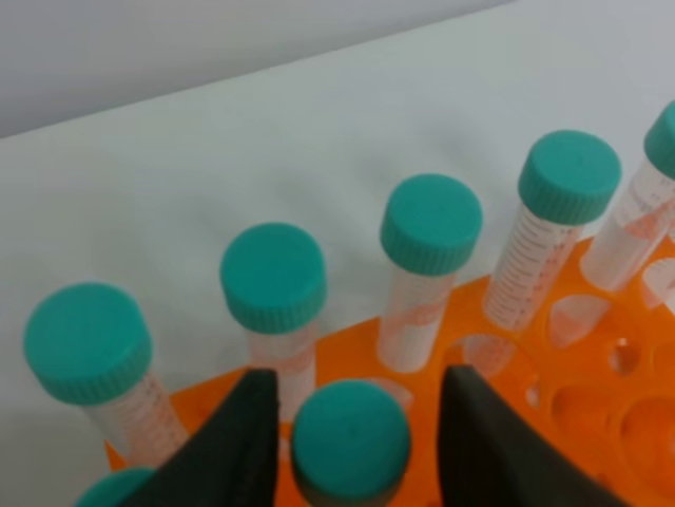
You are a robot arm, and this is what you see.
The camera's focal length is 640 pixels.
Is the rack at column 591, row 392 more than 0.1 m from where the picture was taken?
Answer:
yep
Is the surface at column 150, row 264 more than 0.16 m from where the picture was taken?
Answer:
yep
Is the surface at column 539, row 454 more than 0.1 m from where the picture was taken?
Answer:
nope
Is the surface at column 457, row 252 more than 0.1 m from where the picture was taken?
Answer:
yep
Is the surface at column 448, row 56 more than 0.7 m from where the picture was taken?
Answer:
nope
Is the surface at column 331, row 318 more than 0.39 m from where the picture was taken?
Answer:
nope
